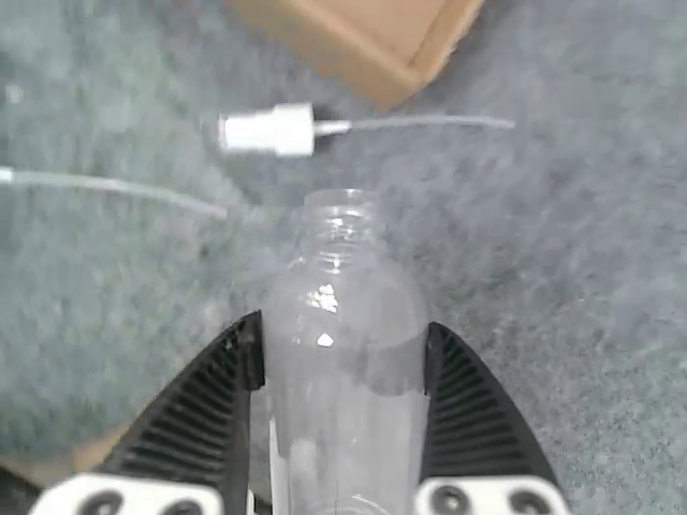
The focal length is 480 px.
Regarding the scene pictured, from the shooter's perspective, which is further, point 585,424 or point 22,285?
point 585,424

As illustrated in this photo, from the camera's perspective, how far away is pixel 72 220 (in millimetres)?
226

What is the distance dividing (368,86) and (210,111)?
0.08m

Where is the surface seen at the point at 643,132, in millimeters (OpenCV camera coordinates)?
(165, -72, 276)

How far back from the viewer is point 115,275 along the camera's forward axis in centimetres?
23.3

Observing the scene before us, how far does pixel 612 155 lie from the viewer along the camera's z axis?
273 mm

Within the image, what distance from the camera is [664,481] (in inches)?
11.43

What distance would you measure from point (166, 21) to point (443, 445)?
0.738ft

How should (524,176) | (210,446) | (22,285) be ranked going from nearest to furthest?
(210,446) < (22,285) < (524,176)

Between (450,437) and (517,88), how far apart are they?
219 millimetres

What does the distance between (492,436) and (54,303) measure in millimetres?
216

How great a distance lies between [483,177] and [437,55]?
8.0cm

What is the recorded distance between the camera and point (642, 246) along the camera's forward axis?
0.28 metres

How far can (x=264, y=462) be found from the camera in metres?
0.26

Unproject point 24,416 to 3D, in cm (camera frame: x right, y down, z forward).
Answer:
(-15.7, 7.5, 23.0)

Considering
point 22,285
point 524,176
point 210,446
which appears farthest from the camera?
point 524,176

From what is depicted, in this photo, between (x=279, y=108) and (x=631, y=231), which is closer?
(x=279, y=108)

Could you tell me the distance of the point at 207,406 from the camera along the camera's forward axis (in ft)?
0.33

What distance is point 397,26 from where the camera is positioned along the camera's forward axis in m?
0.25

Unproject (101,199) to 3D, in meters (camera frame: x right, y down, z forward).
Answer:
(-0.118, -0.028, 0.227)

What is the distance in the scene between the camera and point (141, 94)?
22.7 centimetres

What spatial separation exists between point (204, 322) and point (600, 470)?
0.785ft

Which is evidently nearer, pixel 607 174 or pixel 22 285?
pixel 22 285
